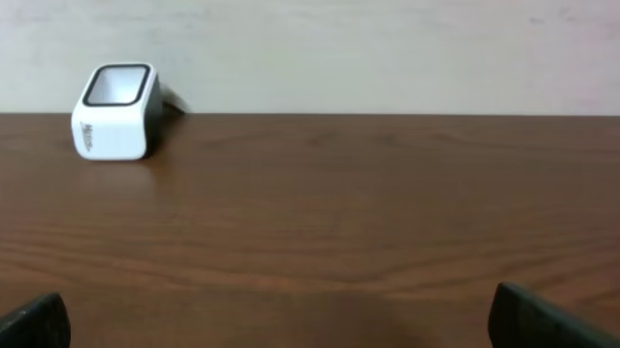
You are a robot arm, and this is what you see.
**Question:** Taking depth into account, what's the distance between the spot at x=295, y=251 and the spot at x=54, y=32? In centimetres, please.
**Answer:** 47 centimetres

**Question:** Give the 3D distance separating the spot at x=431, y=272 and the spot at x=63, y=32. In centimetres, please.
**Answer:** 56 centimetres

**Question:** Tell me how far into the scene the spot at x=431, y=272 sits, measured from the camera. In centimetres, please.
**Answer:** 34 centimetres

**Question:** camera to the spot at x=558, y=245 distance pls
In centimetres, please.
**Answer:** 37 centimetres

